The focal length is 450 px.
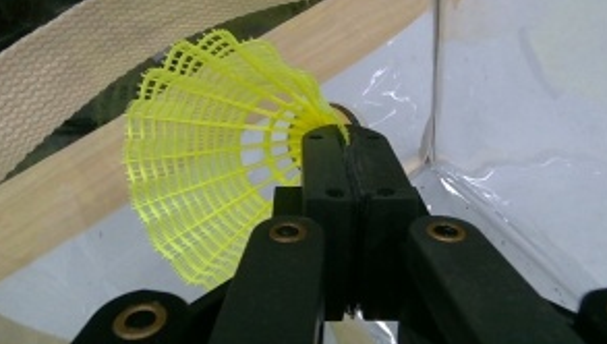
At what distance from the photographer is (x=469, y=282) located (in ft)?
0.208

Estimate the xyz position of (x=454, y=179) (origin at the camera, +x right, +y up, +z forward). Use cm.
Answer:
(8.6, -0.4, 25.3)

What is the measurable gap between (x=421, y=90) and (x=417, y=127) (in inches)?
1.25

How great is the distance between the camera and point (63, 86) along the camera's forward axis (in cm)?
13.2

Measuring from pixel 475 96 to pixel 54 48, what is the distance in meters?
0.241

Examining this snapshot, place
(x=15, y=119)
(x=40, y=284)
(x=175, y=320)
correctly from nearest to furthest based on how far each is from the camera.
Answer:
(x=175, y=320), (x=15, y=119), (x=40, y=284)

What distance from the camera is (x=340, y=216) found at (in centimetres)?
8.6

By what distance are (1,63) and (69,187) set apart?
19.2 cm

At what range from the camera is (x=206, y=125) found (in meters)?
0.155

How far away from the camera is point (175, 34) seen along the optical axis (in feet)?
0.470

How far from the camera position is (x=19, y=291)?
25.4cm

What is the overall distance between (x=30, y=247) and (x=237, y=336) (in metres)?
0.268

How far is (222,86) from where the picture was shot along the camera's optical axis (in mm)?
151

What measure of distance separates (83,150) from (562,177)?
304mm

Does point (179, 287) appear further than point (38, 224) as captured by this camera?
No

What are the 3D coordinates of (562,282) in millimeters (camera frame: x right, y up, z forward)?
(125, -53, 214)

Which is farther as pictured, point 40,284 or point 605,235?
point 40,284

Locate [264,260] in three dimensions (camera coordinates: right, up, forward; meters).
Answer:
(-0.006, -0.014, 0.069)

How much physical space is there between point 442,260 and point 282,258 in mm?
24

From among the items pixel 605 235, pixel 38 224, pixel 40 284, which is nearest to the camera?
pixel 605 235

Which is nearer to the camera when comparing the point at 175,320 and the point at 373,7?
the point at 175,320

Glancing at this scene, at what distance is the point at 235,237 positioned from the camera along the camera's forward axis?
15.8 centimetres

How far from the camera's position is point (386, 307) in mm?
89
